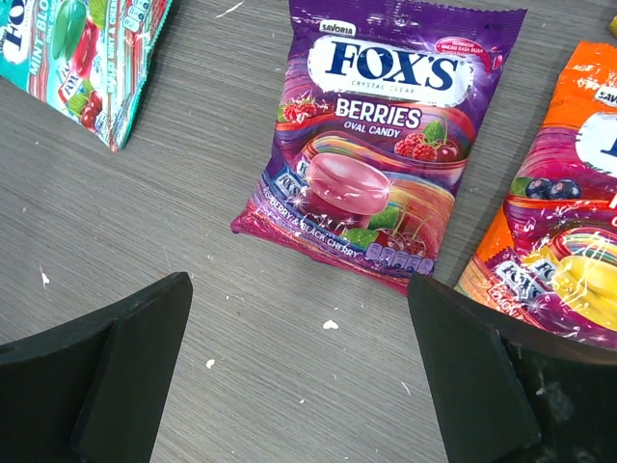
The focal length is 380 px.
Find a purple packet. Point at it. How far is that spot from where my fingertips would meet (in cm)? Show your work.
Where the fingertips would meet: at (297, 281), depth ≈ 14.9 cm
Purple packet: at (390, 81), depth ≈ 22.2 cm
Ahead = object depth - fingertip depth = 22.2 - 14.9 = 7.3 cm
Right of the fingertips ≈ 5.4 cm
Down from the fingertips ≈ -10.9 cm
Straight-line distance = √(ahead² + right² + down²) = √(7.3² + 5.4² + (-10.9)²) = 14.2 cm
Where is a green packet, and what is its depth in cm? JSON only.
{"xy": [78, 53], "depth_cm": 29.7}
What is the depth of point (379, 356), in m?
0.257
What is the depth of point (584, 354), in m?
0.069
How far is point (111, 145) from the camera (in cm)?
30.8
